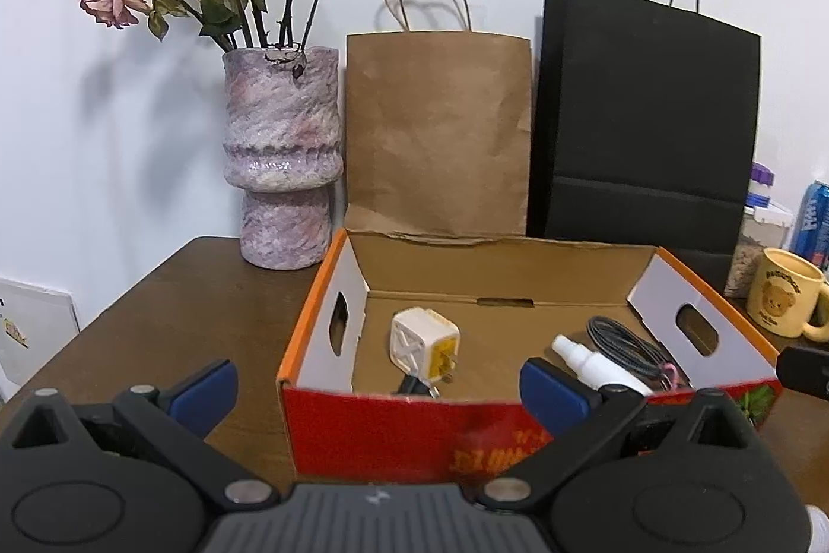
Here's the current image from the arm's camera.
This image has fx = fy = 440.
The side of the image the black paper bag at (647, 90) must move toward to reach the brown paper bag at (436, 104) is the left.
If the black paper bag at (647, 90) were picked up and set down at the vase, it would have traveled across the image to the left.
The horizontal direction the cardboard box at (512, 294) must move in the image to reach the black paper bag at (647, 90) is right.
In this shot, the vertical image direction of the vase with respect to the cardboard box at (512, 294) is up.
